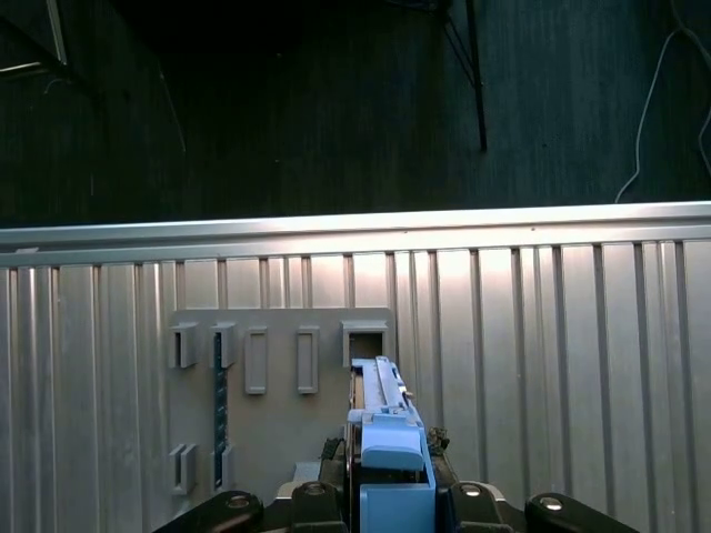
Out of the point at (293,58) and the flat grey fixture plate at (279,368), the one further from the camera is the point at (293,58).
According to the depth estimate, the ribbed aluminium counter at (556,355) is 41 centimetres from the camera.
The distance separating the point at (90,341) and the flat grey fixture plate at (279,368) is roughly 18 centimetres.
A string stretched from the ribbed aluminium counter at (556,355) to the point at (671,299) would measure 12 centimetres.
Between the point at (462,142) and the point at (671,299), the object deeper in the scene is the point at (462,142).
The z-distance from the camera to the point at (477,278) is 42 centimetres.
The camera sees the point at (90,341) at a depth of 41 centimetres.
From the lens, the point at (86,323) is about 41 centimetres away.
